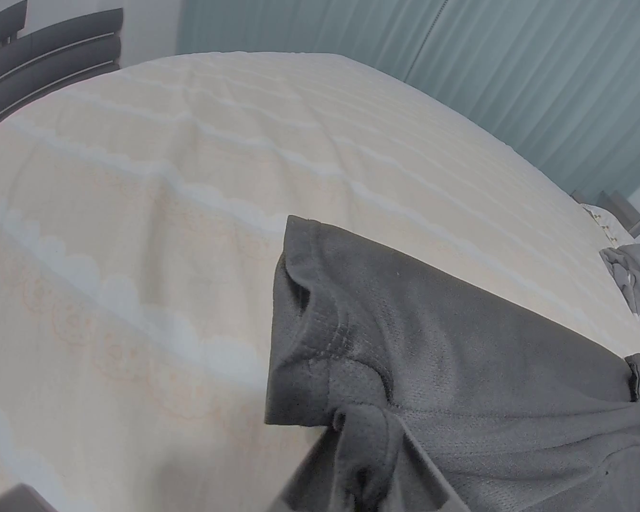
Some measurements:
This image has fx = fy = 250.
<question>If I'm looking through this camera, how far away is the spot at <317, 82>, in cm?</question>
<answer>40.9 centimetres.</answer>
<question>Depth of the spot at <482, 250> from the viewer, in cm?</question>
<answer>18.7 centimetres.</answer>
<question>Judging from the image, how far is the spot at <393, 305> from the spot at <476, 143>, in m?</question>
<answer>0.621 metres.</answer>
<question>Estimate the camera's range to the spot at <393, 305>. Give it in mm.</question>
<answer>128 millimetres.</answer>
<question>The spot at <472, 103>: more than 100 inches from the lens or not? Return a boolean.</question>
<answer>False</answer>
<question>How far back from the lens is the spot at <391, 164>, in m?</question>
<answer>0.239 metres.</answer>
